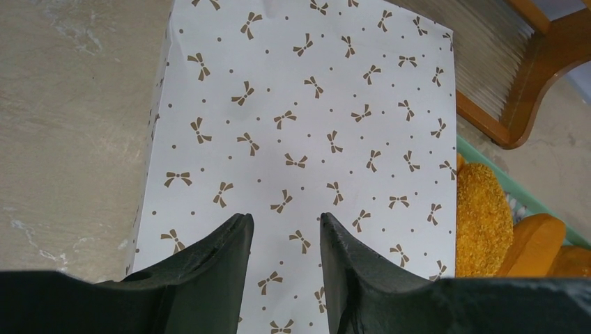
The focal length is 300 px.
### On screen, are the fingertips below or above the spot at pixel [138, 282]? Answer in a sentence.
In the image, the fingertips are above the spot at pixel [138, 282].

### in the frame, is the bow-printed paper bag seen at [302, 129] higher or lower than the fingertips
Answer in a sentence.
The bow-printed paper bag seen at [302, 129] is higher in the frame.

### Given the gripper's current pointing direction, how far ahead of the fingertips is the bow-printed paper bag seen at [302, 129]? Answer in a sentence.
Moving straight along its axis, the tool tip reaches the level of the bow-printed paper bag after 9.6 cm.

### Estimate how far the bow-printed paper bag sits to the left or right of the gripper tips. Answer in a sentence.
The sideways correction needed to align the end effector with the bow-printed paper bag is 1.0 cm right.

